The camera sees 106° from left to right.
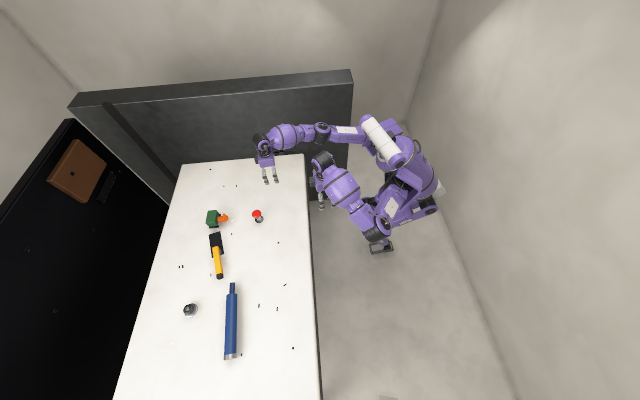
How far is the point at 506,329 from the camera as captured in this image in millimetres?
1632

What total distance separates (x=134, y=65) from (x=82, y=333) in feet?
7.23

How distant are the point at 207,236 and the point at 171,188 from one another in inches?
38.16

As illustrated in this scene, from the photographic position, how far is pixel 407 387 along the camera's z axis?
5.394ft

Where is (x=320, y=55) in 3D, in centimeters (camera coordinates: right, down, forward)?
(0.5, -135.9, 228.8)

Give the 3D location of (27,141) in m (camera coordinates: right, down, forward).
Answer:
(-2.291, -0.458, 1.906)

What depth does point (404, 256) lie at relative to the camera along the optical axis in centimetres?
213.6

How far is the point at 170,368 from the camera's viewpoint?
3.612 ft

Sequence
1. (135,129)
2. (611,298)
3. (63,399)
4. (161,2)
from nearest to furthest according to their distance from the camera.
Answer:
(611,298) → (63,399) → (135,129) → (161,2)

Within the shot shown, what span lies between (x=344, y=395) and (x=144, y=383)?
3.950ft

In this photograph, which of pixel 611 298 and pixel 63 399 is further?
pixel 63 399

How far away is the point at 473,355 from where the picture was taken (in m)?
1.73

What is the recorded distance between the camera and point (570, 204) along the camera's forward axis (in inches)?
45.06

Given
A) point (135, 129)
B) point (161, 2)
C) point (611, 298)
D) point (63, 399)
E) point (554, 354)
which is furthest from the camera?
point (161, 2)

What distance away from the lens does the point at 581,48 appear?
1.04 m

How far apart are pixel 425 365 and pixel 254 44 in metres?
2.90

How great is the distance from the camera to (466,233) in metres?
1.98

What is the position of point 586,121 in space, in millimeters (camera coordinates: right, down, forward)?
(1146, -338, 1046)

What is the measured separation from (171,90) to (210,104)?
24.6 cm

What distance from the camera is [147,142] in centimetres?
168.3

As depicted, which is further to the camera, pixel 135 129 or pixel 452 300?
pixel 452 300

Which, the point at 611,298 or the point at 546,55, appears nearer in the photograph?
the point at 611,298

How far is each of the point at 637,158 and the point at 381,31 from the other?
1.95 m
